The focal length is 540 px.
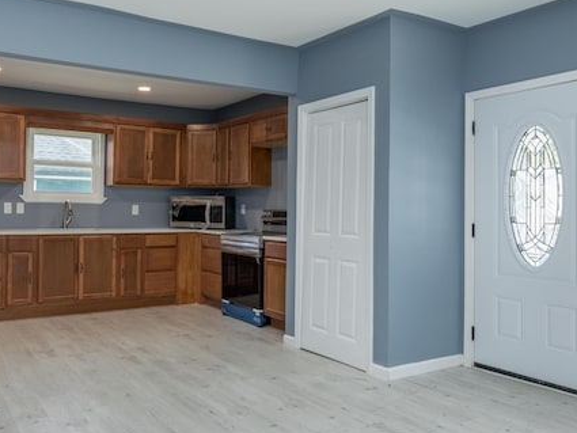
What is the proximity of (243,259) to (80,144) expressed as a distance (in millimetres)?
2428

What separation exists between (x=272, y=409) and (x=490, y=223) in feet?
6.61

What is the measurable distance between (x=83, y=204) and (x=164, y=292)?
1.40 m

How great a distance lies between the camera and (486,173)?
13.0 feet

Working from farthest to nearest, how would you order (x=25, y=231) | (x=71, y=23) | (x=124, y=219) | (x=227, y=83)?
(x=124, y=219) → (x=25, y=231) → (x=227, y=83) → (x=71, y=23)

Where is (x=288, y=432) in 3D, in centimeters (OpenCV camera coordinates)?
(-1, 109, 277)

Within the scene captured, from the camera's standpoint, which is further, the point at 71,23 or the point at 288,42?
the point at 288,42

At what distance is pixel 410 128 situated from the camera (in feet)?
12.4

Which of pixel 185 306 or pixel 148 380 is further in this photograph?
pixel 185 306

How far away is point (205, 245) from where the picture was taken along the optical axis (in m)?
6.03

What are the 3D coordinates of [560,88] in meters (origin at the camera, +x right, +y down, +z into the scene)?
(1.68, -0.80, 3.55)

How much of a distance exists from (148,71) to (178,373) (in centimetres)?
210

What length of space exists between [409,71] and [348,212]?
3.49ft

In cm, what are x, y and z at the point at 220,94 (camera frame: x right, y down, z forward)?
(-75, -135, 589)

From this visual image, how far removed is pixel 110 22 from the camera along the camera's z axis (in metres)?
3.50

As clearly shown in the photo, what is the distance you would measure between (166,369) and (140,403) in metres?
0.65

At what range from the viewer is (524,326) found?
375cm

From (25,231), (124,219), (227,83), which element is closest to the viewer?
(227,83)

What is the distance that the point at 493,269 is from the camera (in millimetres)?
3929

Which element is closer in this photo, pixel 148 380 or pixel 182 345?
pixel 148 380

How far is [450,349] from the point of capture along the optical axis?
4041 mm

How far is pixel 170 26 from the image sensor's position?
376cm

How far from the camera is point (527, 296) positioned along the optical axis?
3.74 meters
